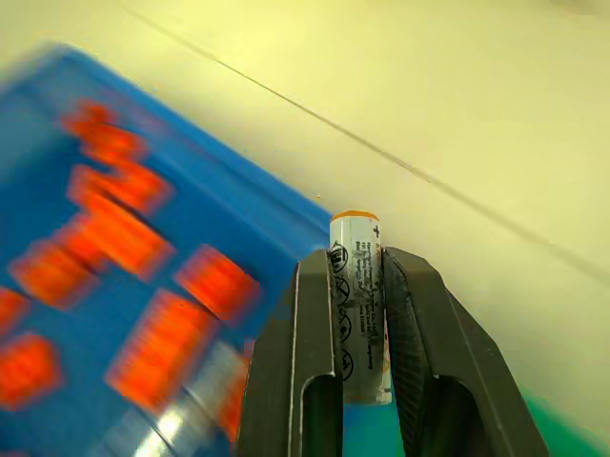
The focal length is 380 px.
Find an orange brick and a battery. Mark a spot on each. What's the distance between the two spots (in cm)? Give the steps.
Orange brick: pixel (211, 276), depth ≈ 23.1 cm
Battery: pixel (358, 307), depth ≈ 8.9 cm
Gap in the image plane ≈ 7.0 cm
Depth gap = 23.1 − 8.9 = 14.2 cm
Straight-line distance = √(gap in the image plane² + depth gap²) = √(7.0² + 14.2²) = 15.8 cm
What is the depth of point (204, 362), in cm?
20.9
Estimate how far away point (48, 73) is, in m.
0.278
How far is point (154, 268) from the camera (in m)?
0.241
